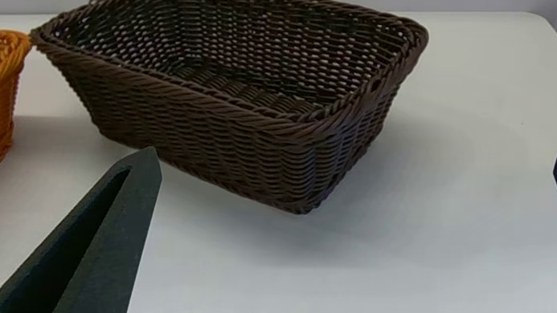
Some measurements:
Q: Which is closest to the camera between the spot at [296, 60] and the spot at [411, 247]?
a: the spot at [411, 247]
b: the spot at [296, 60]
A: a
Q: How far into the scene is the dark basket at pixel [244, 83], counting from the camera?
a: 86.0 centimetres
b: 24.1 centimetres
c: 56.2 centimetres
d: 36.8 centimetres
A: c
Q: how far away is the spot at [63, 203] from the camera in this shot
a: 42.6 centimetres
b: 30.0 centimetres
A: a
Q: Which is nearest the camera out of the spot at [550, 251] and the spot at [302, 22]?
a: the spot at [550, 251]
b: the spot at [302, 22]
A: a
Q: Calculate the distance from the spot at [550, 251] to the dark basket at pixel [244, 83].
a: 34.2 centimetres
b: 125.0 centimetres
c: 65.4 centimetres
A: a
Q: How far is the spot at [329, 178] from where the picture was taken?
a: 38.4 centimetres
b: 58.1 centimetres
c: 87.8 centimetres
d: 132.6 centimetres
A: a
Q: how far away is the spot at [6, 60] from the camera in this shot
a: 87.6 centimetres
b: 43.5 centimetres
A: b
